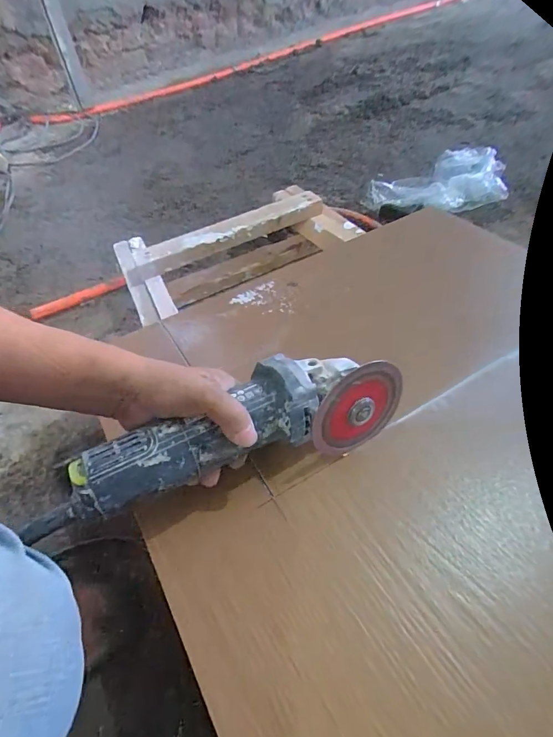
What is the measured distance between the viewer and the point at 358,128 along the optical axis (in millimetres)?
1149

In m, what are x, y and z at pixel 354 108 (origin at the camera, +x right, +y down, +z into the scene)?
(0.232, -0.769, 1.222)

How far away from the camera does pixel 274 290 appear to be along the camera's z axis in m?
0.562

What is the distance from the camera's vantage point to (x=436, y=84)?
131.3 centimetres

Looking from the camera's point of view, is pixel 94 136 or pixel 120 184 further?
pixel 94 136

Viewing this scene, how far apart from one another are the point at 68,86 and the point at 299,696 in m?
1.734

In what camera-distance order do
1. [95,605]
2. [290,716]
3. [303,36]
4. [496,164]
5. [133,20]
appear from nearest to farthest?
[290,716], [95,605], [496,164], [133,20], [303,36]

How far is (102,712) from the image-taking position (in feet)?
1.333

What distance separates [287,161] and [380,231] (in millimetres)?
605

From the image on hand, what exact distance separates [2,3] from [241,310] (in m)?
1.375

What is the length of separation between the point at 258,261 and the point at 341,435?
501mm

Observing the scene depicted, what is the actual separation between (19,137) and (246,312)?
1.247 metres

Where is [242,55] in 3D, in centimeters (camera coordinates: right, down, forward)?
(-14.7, -137.6, 181.1)

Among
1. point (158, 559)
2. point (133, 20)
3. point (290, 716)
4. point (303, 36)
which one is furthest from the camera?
point (303, 36)

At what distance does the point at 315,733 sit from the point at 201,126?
1.429m

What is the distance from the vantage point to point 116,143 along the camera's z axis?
1.232 meters

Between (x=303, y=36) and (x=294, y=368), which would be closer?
(x=294, y=368)

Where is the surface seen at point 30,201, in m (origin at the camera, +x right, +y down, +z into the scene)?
(-0.633, -0.430, 1.060)

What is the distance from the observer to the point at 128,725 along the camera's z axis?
1.319ft

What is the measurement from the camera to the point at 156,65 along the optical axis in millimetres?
1482

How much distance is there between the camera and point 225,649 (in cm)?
29.5

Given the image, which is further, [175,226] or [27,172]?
[27,172]

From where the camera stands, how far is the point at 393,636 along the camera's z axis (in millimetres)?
294
